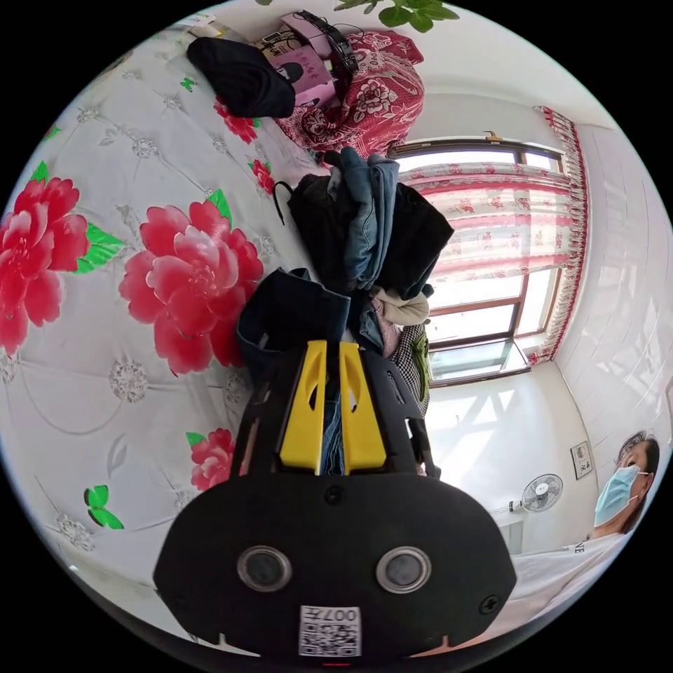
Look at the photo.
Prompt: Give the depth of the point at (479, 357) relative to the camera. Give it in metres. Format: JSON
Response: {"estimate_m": 2.67}

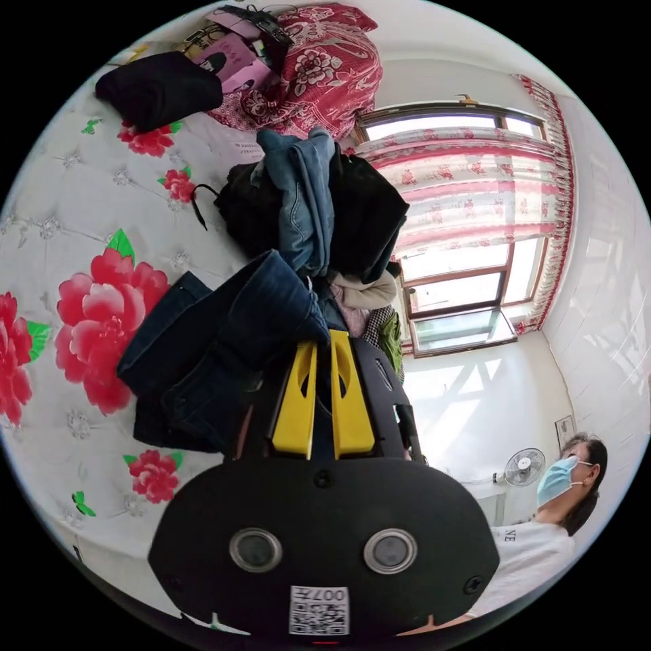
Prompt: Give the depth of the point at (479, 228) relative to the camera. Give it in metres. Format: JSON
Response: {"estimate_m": 1.33}

